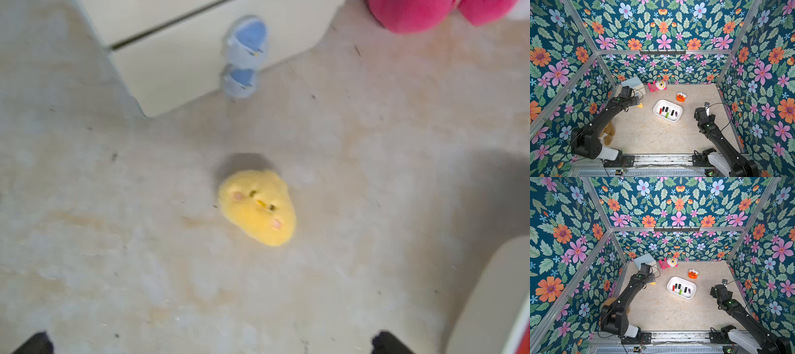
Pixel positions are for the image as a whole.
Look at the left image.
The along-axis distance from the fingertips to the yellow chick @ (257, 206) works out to 14 cm.
